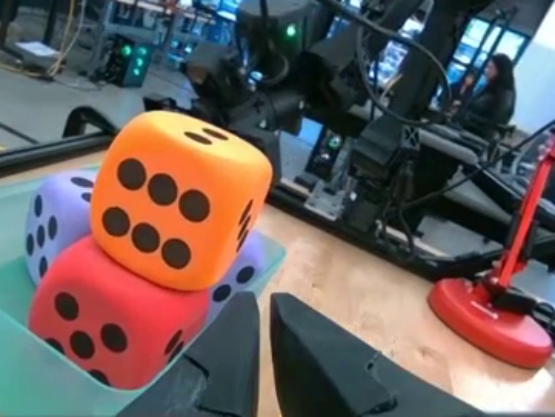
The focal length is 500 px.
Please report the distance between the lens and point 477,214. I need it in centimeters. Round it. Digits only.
109
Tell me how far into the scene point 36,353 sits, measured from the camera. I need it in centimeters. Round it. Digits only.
22
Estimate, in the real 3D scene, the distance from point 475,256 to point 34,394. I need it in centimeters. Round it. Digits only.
62
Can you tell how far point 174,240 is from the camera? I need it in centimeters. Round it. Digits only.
25
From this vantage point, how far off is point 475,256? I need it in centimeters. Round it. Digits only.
72
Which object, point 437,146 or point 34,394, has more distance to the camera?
point 437,146
